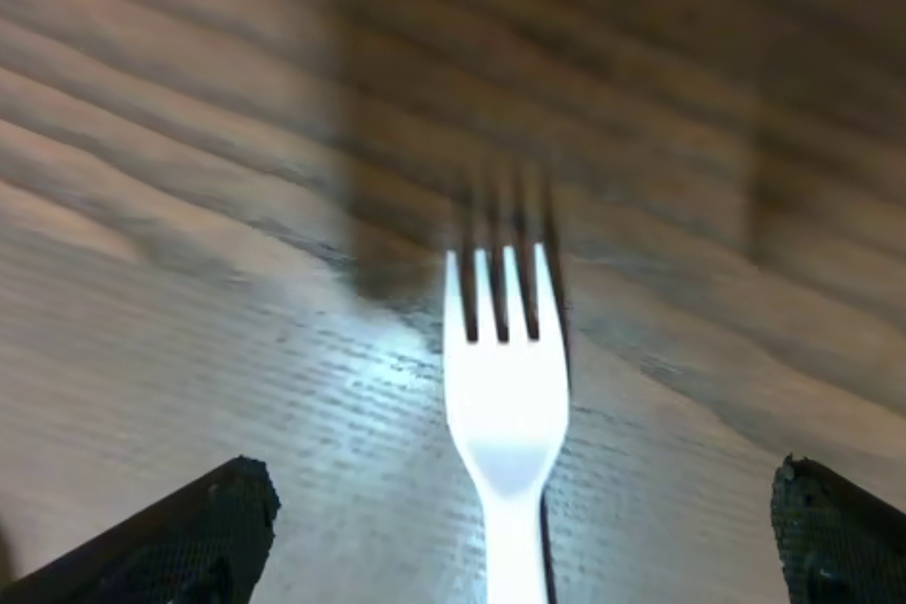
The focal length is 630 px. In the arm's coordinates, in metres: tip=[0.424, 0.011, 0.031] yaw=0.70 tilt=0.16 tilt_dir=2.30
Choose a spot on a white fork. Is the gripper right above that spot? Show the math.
White fork: pixel (504, 377)
Spot straight below the gripper: (513, 389)
Gap right in the picture ≈ -0.002 m
Gap up in the picture ≈ 0.003 m
Picture right, in the arm's axes = (cos(yaw), sin(yaw)) = (cos(0.70), sin(0.70)) = (0.765, 0.644)
Picture up, in the arm's axes = (-sin(yaw), cos(yaw)) = (-0.644, 0.765)
Move = gap right × picture right + gap up × picture up = -0.002 × (0.765, 0.644) + 0.003 × (-0.644, 0.765) = (-0.003, 0.001) m
Goal = tip + move = (0.424, 0.011) + (-0.003, 0.001) = (0.421, 0.012) m
Length of the move = √((-0.003)² + 0.001²) = 0.003 m
Lined up (within 0.02 m)? 0.003 < 0.02, so yes
